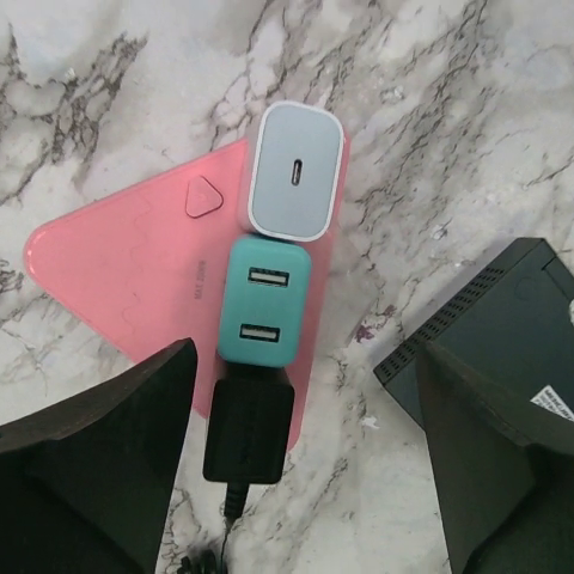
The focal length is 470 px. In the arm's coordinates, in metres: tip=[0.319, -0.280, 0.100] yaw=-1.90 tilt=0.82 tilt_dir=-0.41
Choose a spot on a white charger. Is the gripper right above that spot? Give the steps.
White charger: pixel (294, 158)
Spot straight below the gripper: (305, 350)
Offset right in the image ≈ -0.002 m
Offset up in the image ≈ 0.062 m
Image right, in the arm's axes = (cos(yaw), sin(yaw)) = (cos(-1.90), sin(-1.90)) = (-0.323, -0.946)
Image up, in the arm's axes = (-sin(yaw), cos(yaw)) = (0.946, -0.323)
Move = offset right × image right + offset up × image up = -0.002 × (-0.323, -0.946) + 0.062 × (0.946, -0.323) = (0.059, -0.018) m
New position = tip + move = (0.319, -0.280) + (0.059, -0.018) = (0.378, -0.298) m
Length of the move = √(0.059² + (-0.018)²) = 0.062 m
Lined up (within 0.02 m)? 0.062 ≥ 0.02, so no
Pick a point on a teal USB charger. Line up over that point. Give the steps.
Teal USB charger: pixel (268, 272)
Spot straight below the gripper: (305, 350)
Offset right in the image ≈ -0.011 m
Offset up in the image ≈ 0.026 m
Image right, in the arm's axes = (cos(yaw), sin(yaw)) = (cos(-1.90), sin(-1.90)) = (-0.323, -0.946)
Image up, in the arm's axes = (-sin(yaw), cos(yaw)) = (0.946, -0.323)
Move = offset right × image right + offset up × image up = -0.011 × (-0.323, -0.946) + 0.026 × (0.946, -0.323) = (0.028, 0.002) m
New position = tip + move = (0.319, -0.280) + (0.028, 0.002) = (0.347, -0.278) m
Length of the move = √(0.028² + 0.002²) = 0.028 m
Lined up already (within 0.02 m)? 0.028 ≥ 0.02, so no
